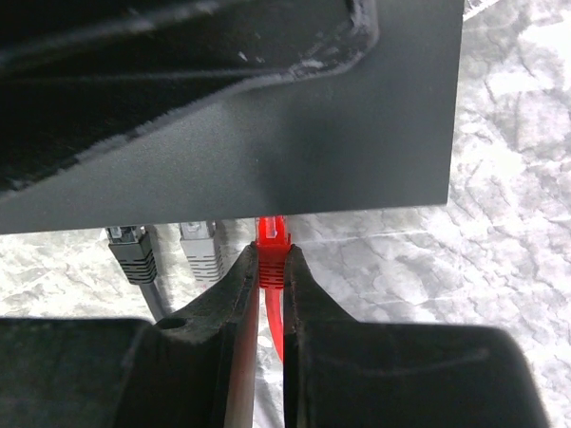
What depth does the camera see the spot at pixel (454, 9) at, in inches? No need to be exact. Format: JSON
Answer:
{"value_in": 4}
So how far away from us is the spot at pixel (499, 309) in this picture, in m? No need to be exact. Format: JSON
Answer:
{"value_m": 0.17}
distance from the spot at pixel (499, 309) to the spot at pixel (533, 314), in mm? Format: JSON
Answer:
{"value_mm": 16}
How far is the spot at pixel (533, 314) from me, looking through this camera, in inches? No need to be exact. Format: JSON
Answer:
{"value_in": 7}
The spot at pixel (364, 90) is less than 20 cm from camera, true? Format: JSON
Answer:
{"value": true}
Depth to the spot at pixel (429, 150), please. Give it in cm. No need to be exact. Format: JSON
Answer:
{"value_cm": 11}
